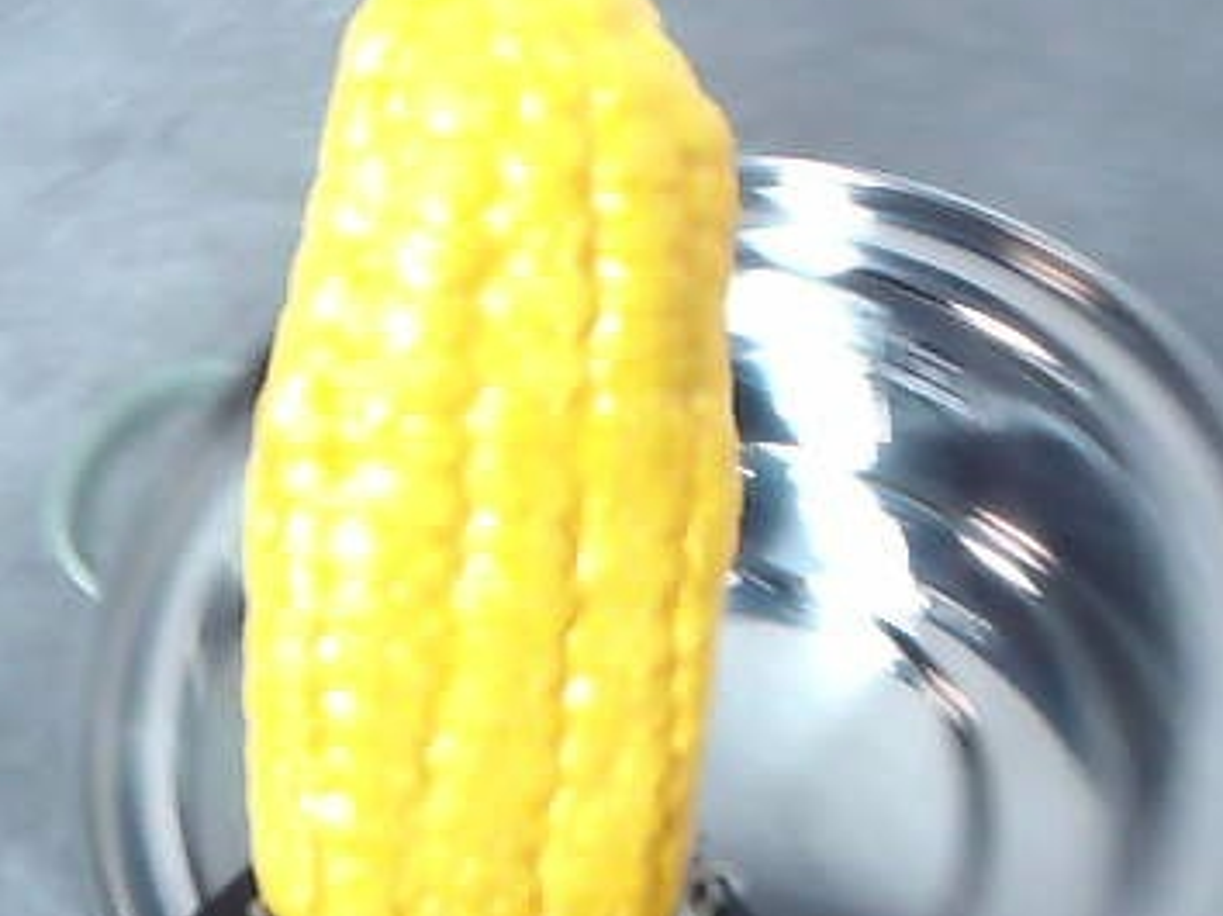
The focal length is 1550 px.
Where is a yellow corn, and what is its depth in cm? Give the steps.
Location: (485, 648)
Edges: (248, 666), (707, 681)
Apparent size = sqrt((707 - 248)**2 + (681 - 666)**2) = 459 px
Actual size ~ 3.3 cm
Depth = focal length * actual size / apparent size = 1550 * 3.3 / 459 = 11.1 cm
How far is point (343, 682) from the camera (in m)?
0.109
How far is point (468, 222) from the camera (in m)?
0.105
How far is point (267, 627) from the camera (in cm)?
11.2
